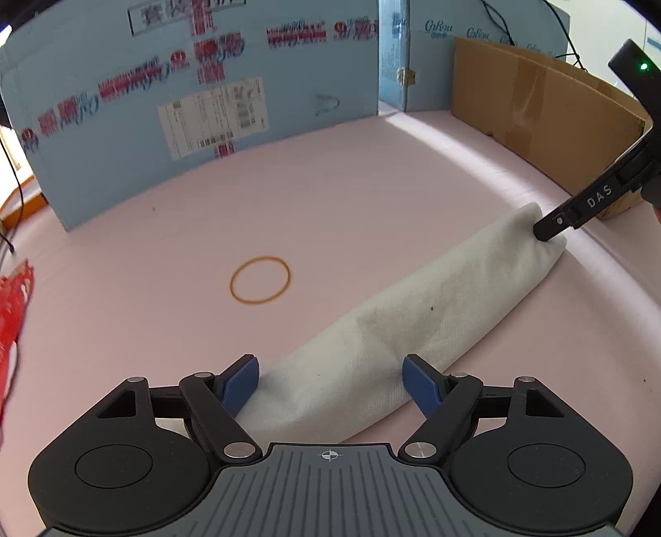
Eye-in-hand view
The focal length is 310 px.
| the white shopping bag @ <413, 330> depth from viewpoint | 15.8 cm |
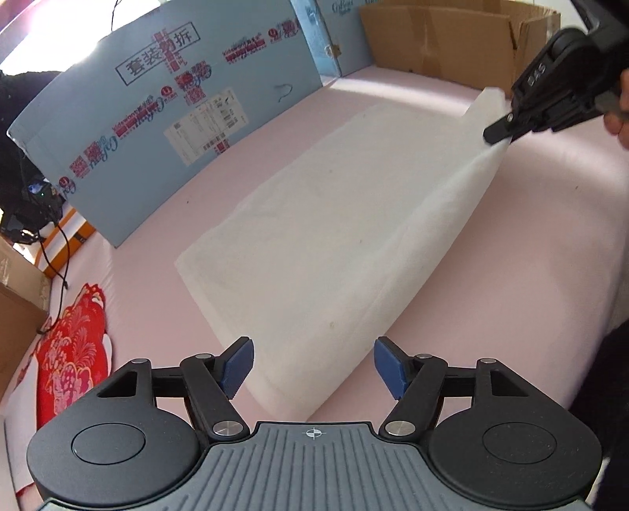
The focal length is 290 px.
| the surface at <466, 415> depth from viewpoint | 6.0 cm |
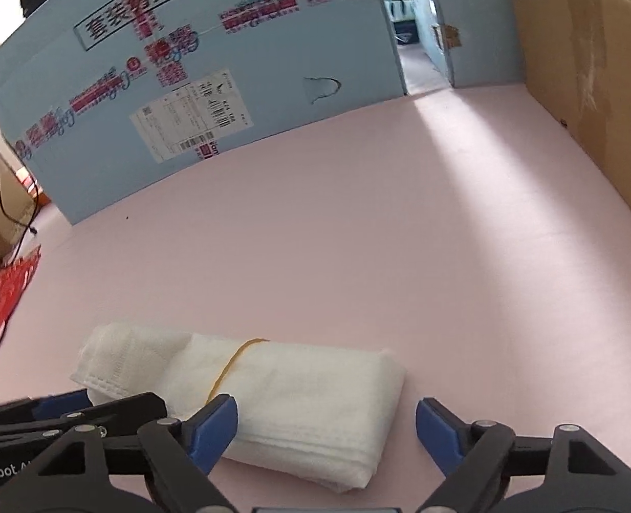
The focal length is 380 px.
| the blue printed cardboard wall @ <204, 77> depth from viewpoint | 36.3 cm |
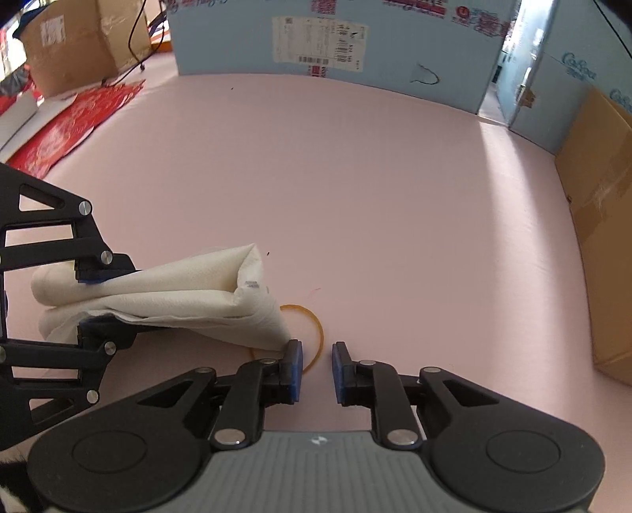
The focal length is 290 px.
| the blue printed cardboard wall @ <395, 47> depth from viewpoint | 27.5 cm |
